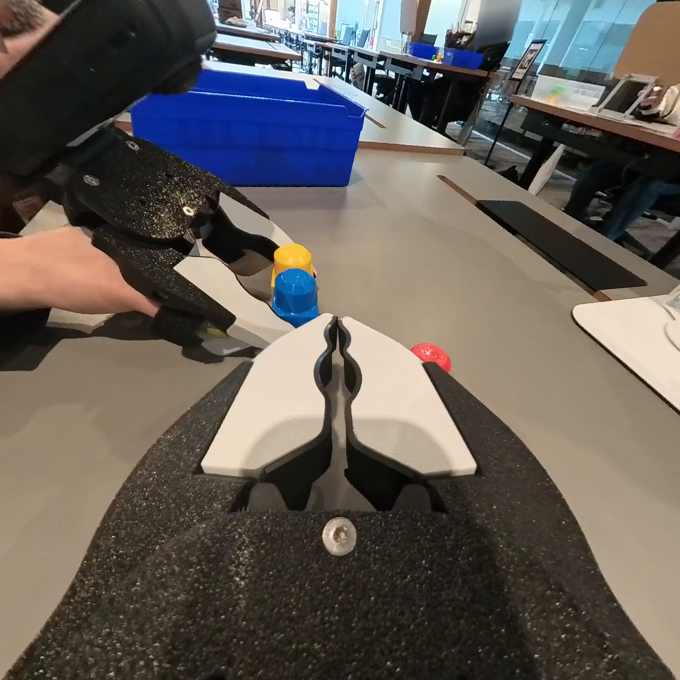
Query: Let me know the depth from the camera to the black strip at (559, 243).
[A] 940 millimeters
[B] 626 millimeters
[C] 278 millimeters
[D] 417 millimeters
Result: [D]
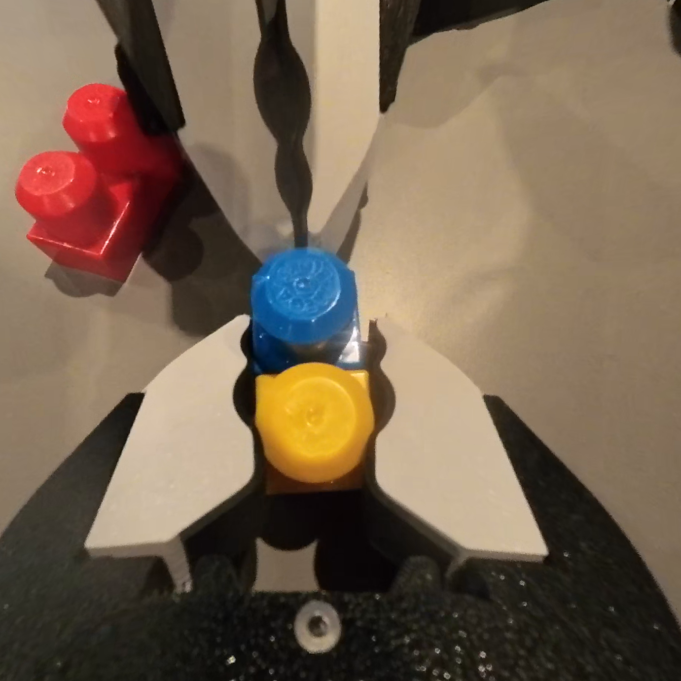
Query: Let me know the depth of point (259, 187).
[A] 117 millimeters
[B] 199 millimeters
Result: [A]
